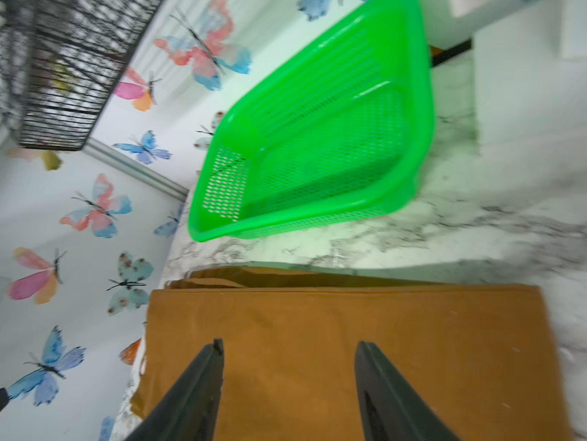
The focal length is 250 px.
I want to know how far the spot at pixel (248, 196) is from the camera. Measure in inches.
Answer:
19.0 inches
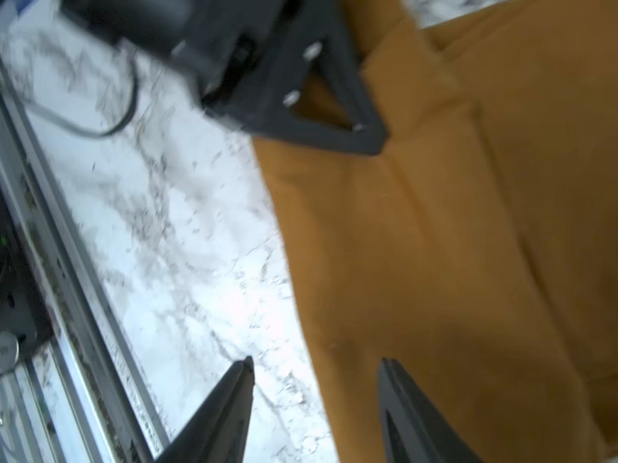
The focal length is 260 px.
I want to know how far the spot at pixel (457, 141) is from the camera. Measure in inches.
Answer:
5.4 inches
